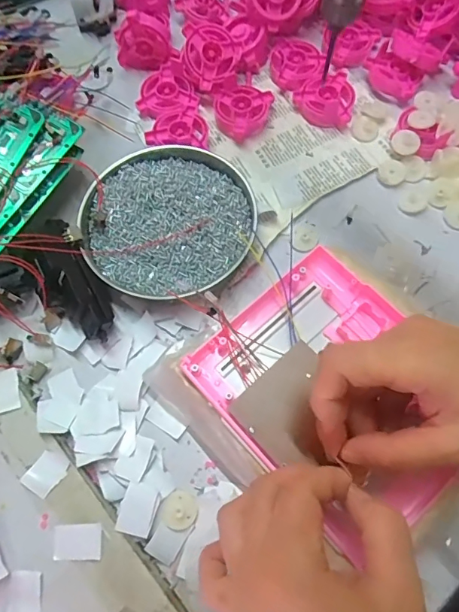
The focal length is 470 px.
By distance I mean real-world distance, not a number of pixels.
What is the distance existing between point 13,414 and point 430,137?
15.36 inches

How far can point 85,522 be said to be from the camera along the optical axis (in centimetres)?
29.5

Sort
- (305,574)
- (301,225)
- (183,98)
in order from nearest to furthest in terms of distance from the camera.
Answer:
1. (305,574)
2. (301,225)
3. (183,98)

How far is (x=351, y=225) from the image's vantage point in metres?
0.38

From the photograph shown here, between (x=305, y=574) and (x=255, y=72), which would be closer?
(x=305, y=574)

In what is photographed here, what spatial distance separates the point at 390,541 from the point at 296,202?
0.864 feet

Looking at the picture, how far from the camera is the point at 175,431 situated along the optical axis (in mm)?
329

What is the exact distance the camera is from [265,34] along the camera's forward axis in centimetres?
43.0

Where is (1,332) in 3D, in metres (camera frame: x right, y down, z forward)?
(-0.170, 0.020, 0.349)

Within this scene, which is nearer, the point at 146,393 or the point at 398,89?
the point at 146,393

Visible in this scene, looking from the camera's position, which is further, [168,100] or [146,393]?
[168,100]

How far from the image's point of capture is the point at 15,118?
35.2cm

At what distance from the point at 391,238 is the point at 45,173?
27.6 cm

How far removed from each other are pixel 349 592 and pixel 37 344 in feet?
0.86

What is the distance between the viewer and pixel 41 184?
35.5 centimetres

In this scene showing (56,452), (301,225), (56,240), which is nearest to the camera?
(56,452)

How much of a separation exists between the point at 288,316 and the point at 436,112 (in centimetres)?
23.0

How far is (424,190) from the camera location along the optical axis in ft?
1.28

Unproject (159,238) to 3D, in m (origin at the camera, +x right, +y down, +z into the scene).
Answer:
(-0.055, -0.053, 0.369)

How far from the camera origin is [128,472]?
1.015 feet

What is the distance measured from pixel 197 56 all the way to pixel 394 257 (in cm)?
24.4

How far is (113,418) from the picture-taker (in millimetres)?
326

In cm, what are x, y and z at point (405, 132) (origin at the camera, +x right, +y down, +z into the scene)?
(14.9, -14.6, 39.5)
